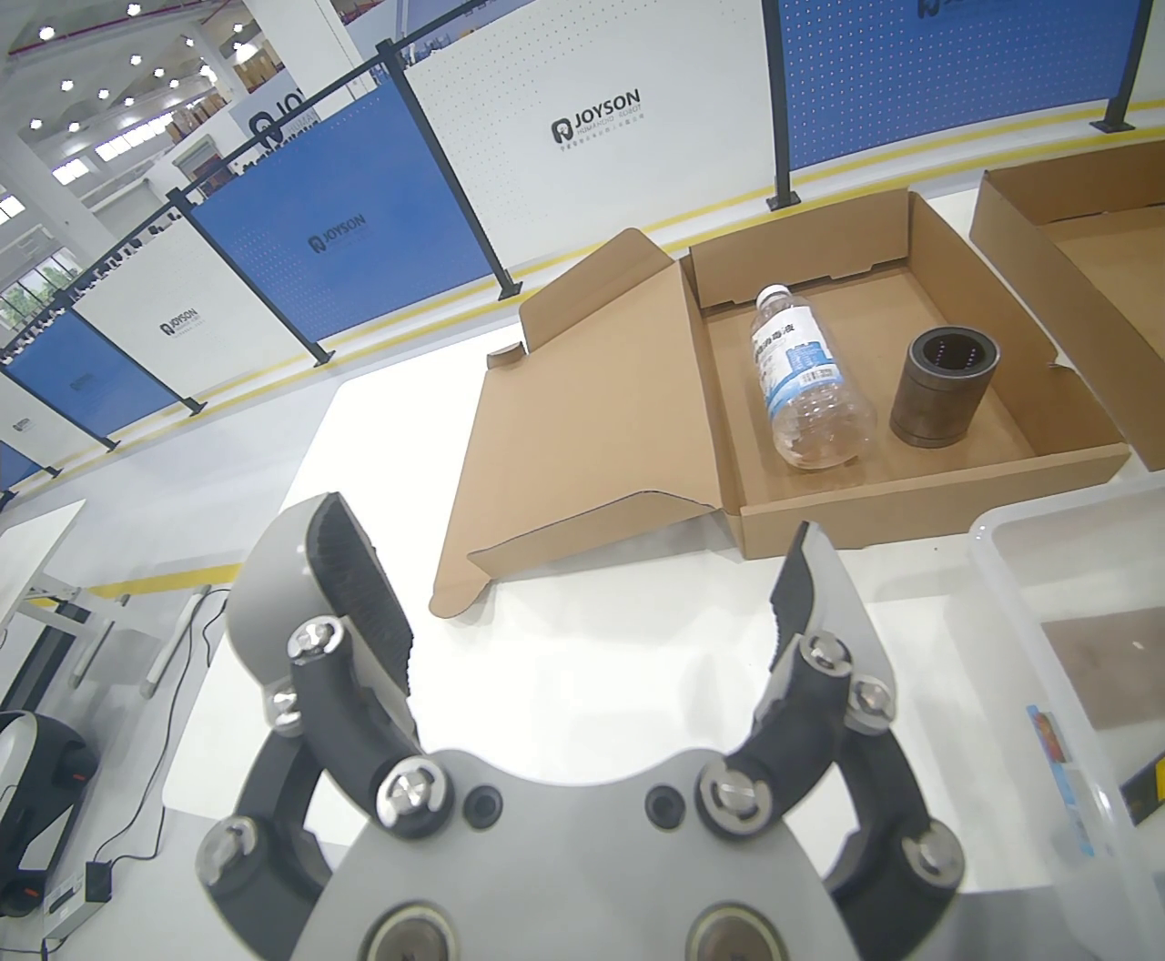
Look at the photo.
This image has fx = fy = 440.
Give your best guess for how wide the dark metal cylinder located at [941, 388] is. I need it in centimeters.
5.2 cm.
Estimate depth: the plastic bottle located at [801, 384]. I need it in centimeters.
30.1 cm.
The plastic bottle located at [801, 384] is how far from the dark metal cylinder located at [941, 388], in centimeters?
8.3 cm.
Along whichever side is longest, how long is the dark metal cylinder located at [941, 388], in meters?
0.083 m.
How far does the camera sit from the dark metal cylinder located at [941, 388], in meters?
0.265 m.
